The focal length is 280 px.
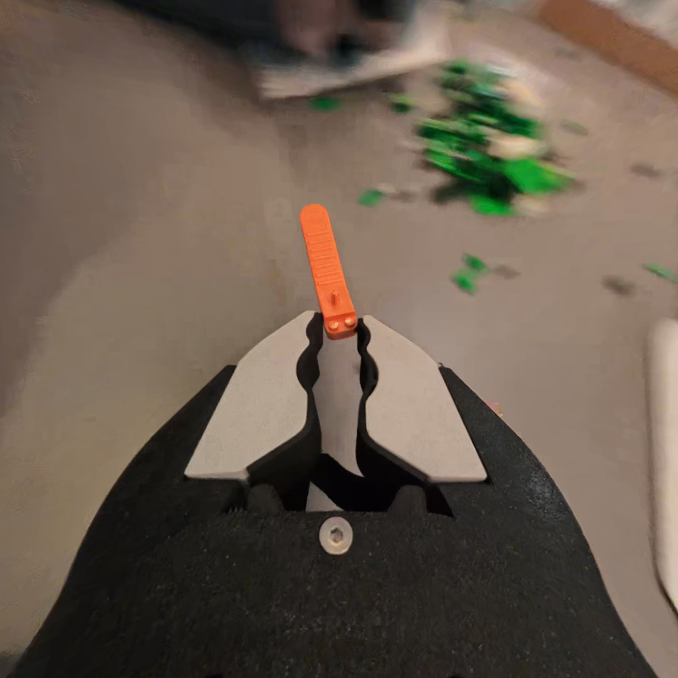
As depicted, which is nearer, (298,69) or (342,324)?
(342,324)

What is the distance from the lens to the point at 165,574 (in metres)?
0.045

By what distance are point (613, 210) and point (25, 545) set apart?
47.8 centimetres

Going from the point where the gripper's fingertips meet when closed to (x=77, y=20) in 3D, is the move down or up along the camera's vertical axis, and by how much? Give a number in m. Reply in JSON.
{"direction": "up", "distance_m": 0.211}

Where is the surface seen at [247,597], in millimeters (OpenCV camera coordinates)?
(-14, 39, 42)

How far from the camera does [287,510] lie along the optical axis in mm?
162

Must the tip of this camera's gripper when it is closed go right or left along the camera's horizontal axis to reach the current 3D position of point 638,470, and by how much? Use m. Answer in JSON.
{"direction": "right", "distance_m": 0.226}

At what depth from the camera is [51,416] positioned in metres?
0.149

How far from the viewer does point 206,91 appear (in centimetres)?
20.6

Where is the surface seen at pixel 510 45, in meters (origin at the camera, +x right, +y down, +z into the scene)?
(0.169, -0.289, 0.280)

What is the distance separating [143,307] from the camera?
169mm

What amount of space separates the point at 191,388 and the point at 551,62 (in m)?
0.447

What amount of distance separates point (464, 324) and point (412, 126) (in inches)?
6.76

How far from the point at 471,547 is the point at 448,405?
1.45 inches

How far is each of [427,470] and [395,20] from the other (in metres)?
0.237

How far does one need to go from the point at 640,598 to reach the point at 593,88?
0.449 m

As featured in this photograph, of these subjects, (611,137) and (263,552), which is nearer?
(263,552)

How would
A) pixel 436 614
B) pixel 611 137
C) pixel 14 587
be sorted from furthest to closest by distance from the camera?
pixel 611 137 > pixel 14 587 > pixel 436 614

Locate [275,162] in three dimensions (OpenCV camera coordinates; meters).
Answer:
(-0.046, -0.128, 0.206)

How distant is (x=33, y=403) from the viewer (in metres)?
0.149

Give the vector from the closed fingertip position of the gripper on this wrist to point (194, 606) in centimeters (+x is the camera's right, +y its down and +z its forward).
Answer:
(-2.1, 4.9, -10.2)

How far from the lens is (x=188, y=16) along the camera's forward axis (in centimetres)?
20.5

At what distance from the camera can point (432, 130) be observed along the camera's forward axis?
9.16 inches

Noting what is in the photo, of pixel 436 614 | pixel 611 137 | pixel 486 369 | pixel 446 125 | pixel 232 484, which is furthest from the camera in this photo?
pixel 611 137

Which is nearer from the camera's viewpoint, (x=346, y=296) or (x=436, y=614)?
(x=436, y=614)

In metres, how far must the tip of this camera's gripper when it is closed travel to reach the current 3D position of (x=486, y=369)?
0.128

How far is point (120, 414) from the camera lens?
0.155 metres
